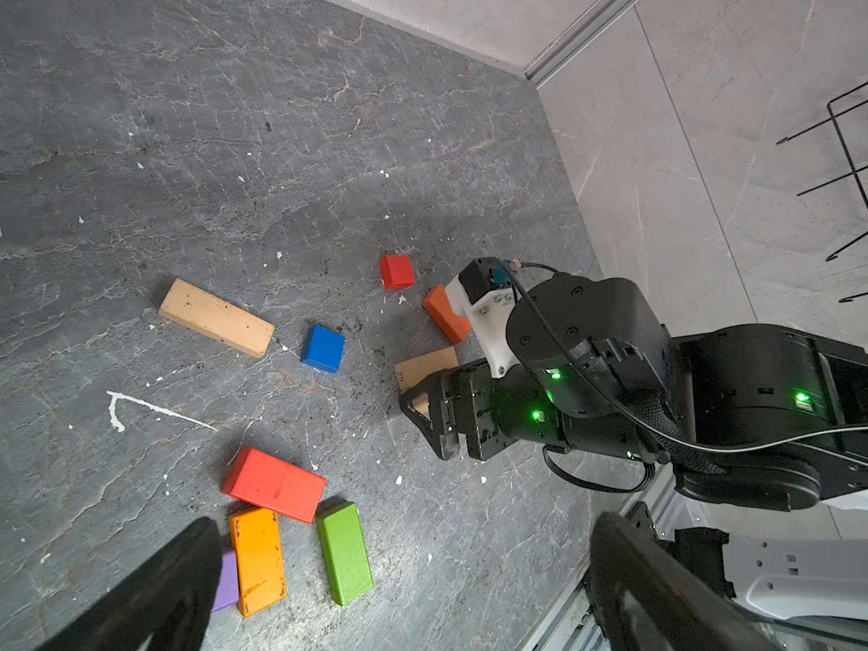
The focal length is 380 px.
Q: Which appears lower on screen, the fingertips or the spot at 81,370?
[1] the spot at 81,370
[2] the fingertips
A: 2
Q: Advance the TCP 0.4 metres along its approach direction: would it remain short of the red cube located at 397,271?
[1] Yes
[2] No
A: 2
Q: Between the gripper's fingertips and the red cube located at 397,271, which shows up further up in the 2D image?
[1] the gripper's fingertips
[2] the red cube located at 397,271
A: 2
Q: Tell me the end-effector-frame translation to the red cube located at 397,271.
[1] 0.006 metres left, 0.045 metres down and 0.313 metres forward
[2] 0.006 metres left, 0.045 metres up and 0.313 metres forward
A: 1
